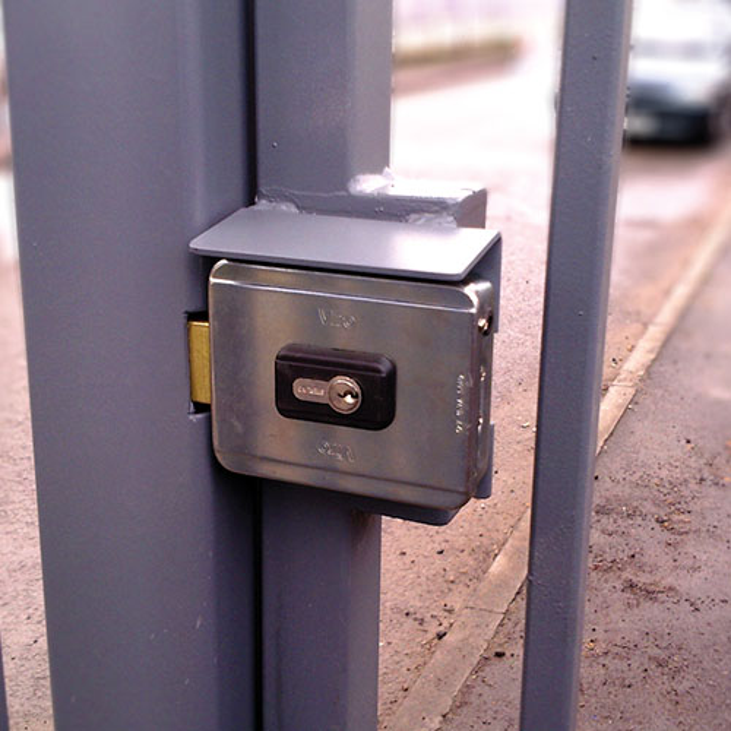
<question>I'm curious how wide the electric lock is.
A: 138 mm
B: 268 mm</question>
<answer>A</answer>
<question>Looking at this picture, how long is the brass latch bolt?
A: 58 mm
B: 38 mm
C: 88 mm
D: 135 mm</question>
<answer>B</answer>
